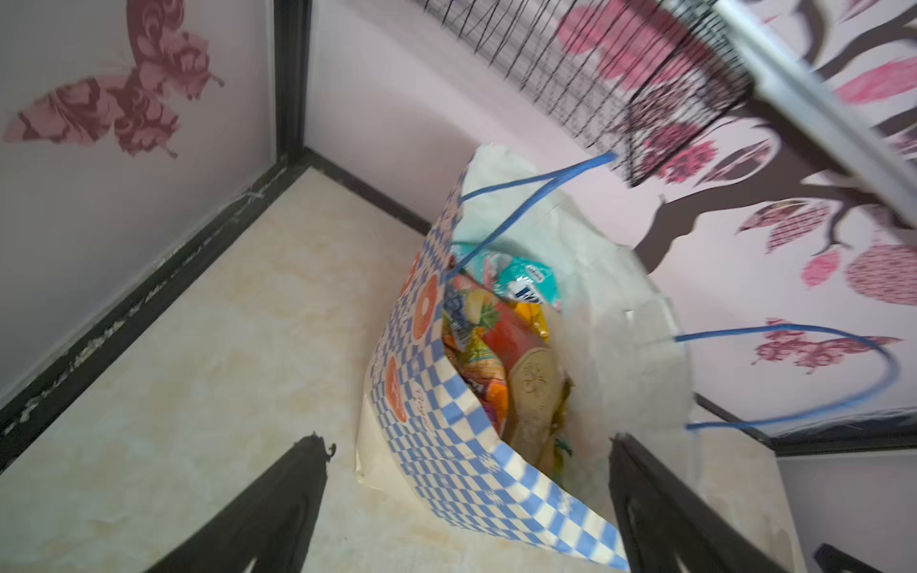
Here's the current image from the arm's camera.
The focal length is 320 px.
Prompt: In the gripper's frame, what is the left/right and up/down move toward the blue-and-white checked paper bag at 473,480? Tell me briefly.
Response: Move 0.7 centimetres right and 12.0 centimetres down.

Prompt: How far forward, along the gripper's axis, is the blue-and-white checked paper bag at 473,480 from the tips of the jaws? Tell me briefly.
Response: 6.8 centimetres forward.

